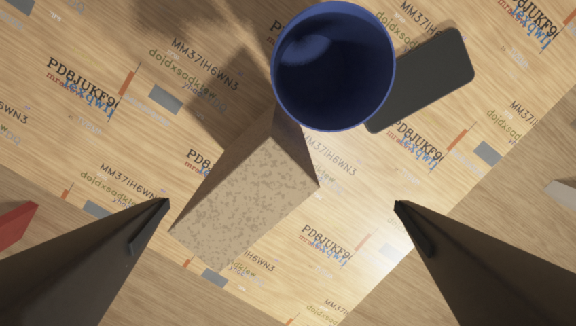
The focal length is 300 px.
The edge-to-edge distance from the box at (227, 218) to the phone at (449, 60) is 0.07 metres.
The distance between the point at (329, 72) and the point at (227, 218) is 0.24 metres.
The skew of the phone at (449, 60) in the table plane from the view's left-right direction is 30°.
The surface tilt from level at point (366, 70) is 89°.
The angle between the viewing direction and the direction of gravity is 18°.
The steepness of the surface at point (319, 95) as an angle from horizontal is 0°.
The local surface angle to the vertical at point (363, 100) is 0°.
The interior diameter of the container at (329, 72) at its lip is 0.08 metres.
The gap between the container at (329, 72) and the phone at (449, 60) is 0.01 metres.
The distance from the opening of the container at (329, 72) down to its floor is 0.16 metres.
